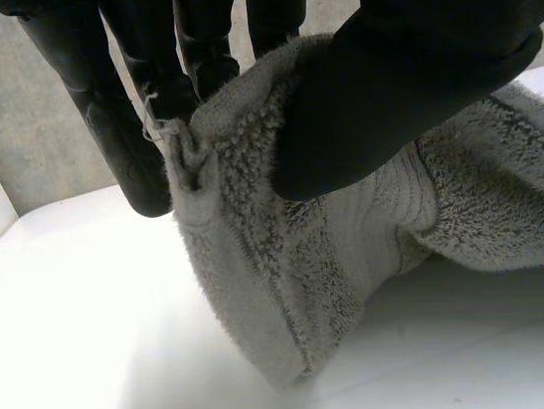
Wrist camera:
Question: quick check: point (349,407) or point (151,325) closer to cam?
Answer: point (349,407)

Question: camera to point (479,332) distance pls
Give it in centimeters.
Answer: 23.2 centimetres

Question: Check whether point (213,386) lies at a greater depth than point (79,360).
Answer: no

